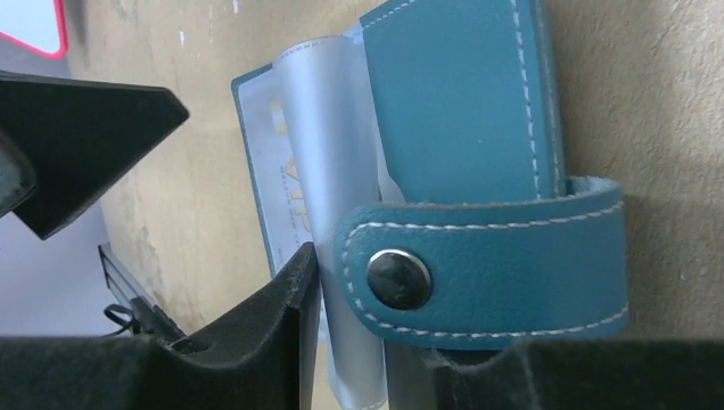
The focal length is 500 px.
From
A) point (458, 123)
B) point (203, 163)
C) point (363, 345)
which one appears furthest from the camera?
point (203, 163)

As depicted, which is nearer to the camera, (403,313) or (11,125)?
(403,313)

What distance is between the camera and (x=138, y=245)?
1.581 feet

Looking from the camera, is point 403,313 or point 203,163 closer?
point 403,313

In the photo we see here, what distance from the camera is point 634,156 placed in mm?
91

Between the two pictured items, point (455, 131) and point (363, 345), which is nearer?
point (455, 131)

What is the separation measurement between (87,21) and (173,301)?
0.863 feet

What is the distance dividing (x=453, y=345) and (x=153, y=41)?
0.293 m

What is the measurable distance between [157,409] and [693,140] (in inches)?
3.48

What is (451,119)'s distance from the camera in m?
0.097

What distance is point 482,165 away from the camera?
0.093 metres

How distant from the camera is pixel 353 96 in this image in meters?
0.121

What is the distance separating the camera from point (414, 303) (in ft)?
0.247

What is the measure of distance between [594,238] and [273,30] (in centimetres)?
14.7

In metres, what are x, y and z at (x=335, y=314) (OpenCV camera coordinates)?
(-0.007, 0.028, 0.126)

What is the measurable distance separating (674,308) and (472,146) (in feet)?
0.156

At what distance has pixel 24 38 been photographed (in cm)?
45.4

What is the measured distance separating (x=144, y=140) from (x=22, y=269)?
58.9cm

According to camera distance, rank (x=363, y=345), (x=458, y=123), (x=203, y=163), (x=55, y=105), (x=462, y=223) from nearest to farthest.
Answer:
(x=462, y=223), (x=458, y=123), (x=363, y=345), (x=55, y=105), (x=203, y=163)

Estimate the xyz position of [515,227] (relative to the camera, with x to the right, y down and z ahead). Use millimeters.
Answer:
(22, 3, 71)

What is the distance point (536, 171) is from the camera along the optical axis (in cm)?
8.2

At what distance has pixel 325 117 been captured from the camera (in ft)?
0.397

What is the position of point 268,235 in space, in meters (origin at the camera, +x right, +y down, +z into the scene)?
(-0.038, 0.012, 0.202)
